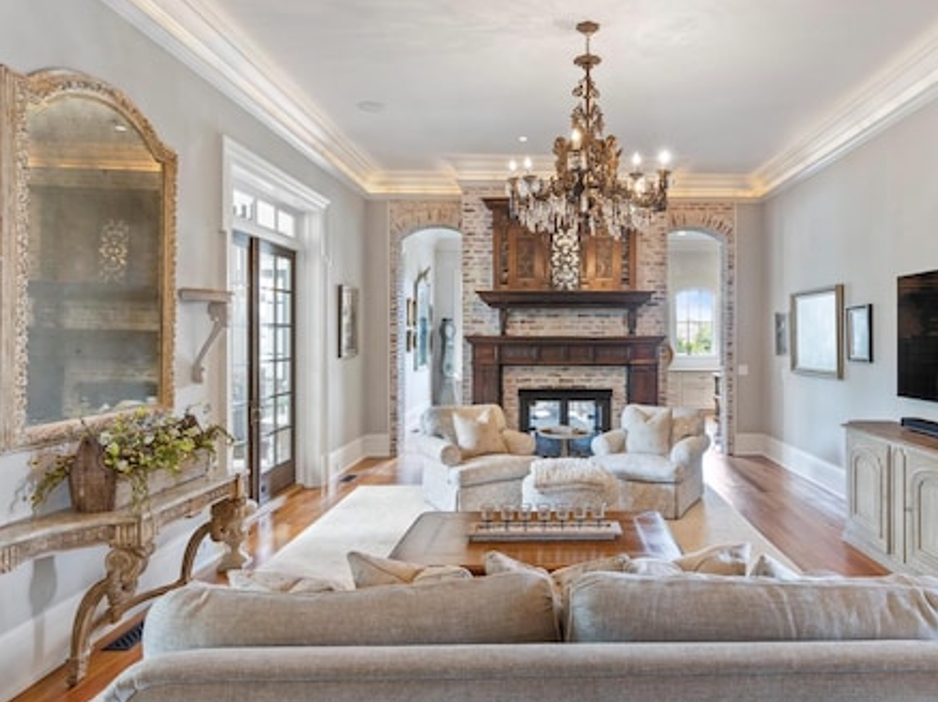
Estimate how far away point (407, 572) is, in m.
1.72
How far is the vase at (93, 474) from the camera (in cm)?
286.5
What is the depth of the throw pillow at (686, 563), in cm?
180.1
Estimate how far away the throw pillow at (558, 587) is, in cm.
176.0
